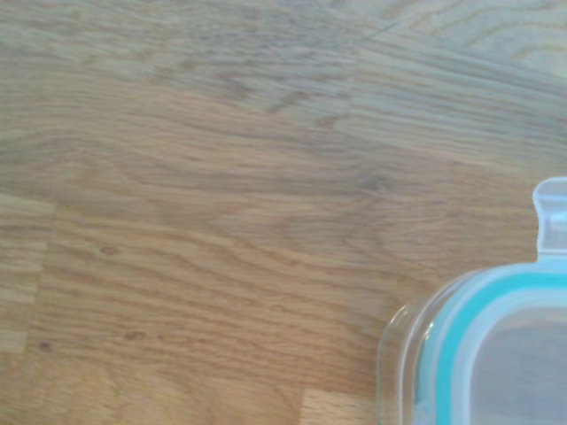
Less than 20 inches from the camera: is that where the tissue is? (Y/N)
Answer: This image doesn't seem to have a tissue in it.
From where this photo was taken, how far away is the lid? [inches] Tell me briefly.
Answer: That's 8.8 inches.
